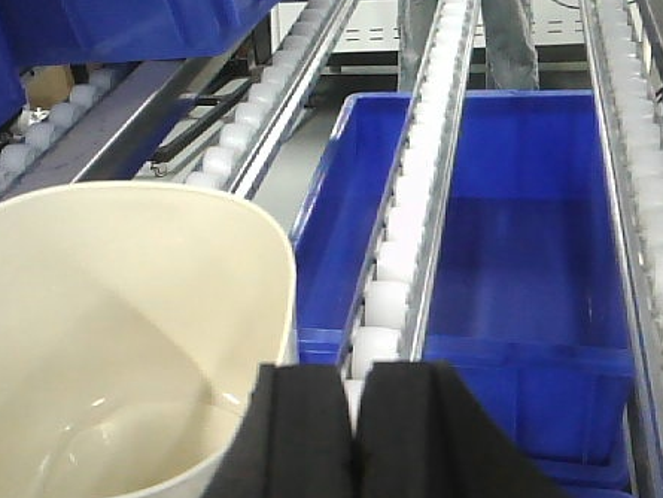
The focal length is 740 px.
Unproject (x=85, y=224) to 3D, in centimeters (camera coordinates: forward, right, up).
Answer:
(31.0, -10.2, 1.0)

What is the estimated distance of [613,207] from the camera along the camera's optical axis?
18.42 inches

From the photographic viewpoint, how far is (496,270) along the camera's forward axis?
914mm

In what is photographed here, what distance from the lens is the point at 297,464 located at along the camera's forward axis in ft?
0.29

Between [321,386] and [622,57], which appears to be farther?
[622,57]

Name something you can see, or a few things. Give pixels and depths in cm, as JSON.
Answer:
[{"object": "white bin", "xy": [72, 328], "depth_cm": 33.1}]

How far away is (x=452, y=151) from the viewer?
1.769 feet

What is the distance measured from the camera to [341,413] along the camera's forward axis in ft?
0.33

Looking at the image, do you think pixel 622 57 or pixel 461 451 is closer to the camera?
pixel 461 451

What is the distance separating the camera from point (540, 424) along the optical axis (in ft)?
2.32

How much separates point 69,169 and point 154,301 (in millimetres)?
214

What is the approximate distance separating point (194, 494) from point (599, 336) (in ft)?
2.23

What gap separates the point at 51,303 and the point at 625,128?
401mm

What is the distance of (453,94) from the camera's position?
60.6cm

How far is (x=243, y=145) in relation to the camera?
0.57 metres

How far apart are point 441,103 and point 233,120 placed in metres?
0.17

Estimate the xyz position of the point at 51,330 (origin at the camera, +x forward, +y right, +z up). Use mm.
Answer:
(325, -120, -35)

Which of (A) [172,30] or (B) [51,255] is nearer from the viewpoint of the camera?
(B) [51,255]
